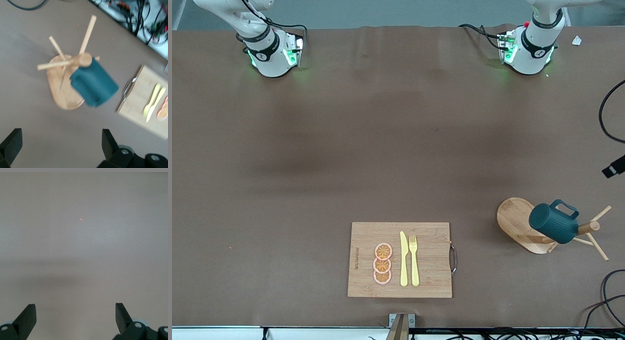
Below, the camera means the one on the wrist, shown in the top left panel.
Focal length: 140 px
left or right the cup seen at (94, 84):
right
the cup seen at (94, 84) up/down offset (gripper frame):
up: 0.053 m
